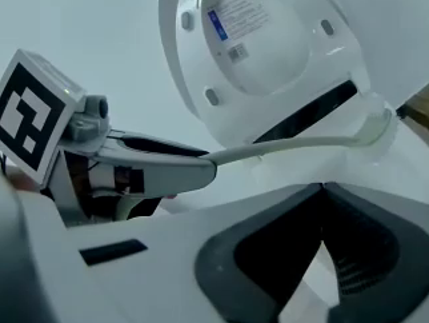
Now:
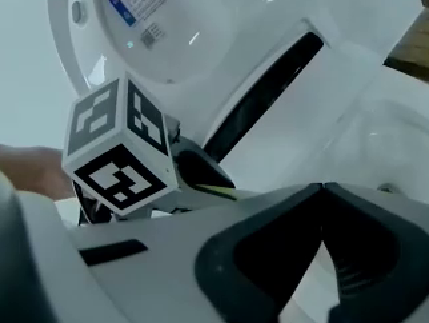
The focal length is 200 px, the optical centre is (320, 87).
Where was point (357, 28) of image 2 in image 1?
[385, 75]
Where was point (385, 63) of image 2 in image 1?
[401, 109]
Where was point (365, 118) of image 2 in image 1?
[372, 151]
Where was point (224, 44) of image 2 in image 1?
[292, 77]
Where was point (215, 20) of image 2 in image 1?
[286, 56]
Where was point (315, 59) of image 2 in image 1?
[347, 102]
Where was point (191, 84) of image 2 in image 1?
[264, 99]
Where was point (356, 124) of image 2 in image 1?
[364, 154]
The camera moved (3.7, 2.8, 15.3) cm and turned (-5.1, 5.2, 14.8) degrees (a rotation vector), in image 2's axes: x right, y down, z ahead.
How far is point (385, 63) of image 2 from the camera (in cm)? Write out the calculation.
In image 1: (401, 109)
Lens distortion: small
Without the rotation = (401, 109) rotated by (5.1, -5.2, -14.8) degrees = (381, 72)
Shift in y = 72 - 63 = 9 px, too small to triangulate
Depth by eye ≈ 87.1 cm
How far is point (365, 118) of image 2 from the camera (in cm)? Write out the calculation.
In image 1: (372, 151)
Lens distortion: small
Without the rotation = (372, 151) rotated by (5.1, -5.2, -14.8) degrees = (364, 119)
Shift in x = 364 - 365 = -1 px, too small to triangulate
Depth by eye ≈ 42.1 cm
